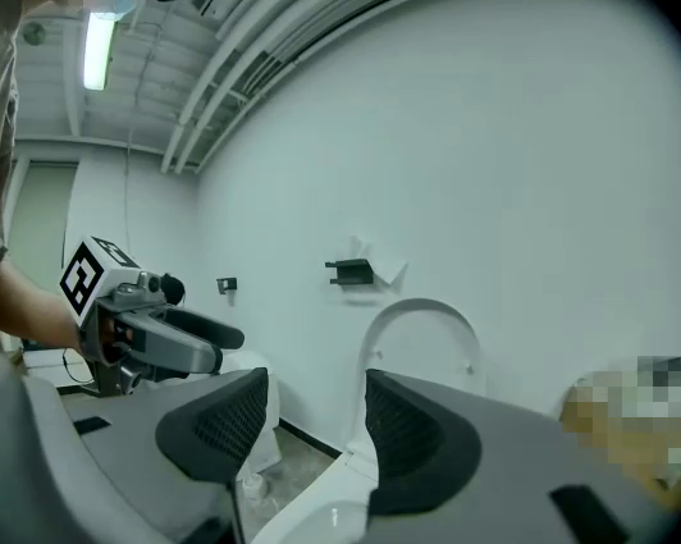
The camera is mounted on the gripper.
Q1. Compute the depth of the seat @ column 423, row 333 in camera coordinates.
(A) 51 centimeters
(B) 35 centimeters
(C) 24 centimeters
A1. (A) 51 centimeters

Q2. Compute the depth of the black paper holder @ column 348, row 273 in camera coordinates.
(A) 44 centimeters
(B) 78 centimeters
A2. (B) 78 centimeters

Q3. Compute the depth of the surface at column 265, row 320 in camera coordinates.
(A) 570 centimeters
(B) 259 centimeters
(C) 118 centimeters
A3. (C) 118 centimeters

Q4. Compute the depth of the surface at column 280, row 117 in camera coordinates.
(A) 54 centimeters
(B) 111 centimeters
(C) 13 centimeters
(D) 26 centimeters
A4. (B) 111 centimeters

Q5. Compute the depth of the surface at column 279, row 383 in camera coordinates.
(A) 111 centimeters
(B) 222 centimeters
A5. (A) 111 centimeters

